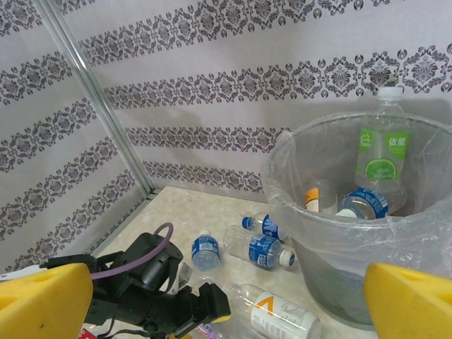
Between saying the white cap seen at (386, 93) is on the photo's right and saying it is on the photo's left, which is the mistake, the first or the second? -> the second
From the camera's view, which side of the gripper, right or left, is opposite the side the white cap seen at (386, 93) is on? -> left
